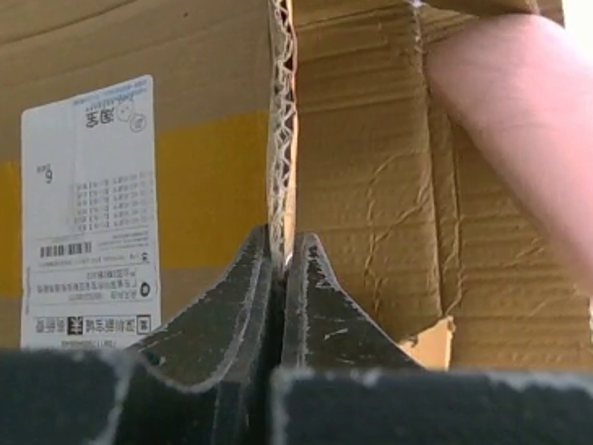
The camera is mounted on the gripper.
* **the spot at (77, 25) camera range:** 25 cm
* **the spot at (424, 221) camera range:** 30 cm
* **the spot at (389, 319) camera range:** 30 cm
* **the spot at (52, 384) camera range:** 3 cm
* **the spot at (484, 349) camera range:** 30 cm
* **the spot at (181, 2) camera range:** 22 cm
